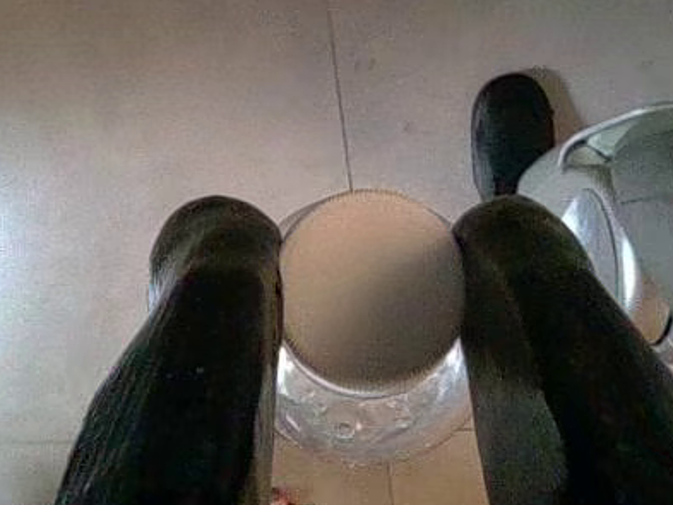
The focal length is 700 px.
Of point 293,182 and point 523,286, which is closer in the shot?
point 523,286

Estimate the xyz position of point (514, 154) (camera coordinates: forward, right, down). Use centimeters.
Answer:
(57.6, 14.7, -8.1)

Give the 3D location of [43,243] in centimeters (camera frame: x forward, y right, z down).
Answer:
(69.1, -29.2, -0.9)

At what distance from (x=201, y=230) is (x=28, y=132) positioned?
653 mm

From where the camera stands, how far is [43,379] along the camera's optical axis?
0.722 meters

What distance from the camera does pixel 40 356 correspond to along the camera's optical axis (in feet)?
2.350

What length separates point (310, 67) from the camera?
24.22 inches

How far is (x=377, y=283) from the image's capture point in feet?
0.312

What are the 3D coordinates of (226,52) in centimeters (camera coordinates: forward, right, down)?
(61.9, -9.9, -18.2)

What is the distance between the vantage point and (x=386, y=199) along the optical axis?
0.320ft

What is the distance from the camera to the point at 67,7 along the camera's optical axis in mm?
631

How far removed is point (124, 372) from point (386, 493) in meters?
0.681

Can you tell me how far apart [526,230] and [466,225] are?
1.1 cm

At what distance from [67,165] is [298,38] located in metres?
0.258

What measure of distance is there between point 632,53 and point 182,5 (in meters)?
0.393

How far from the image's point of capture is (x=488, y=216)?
9.6 cm

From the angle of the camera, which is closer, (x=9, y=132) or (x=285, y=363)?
(x=285, y=363)

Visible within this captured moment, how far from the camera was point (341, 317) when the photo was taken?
9.4 centimetres

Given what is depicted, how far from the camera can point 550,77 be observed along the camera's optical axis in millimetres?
592

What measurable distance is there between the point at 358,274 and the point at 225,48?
1.855 ft

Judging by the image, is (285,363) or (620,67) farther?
(620,67)
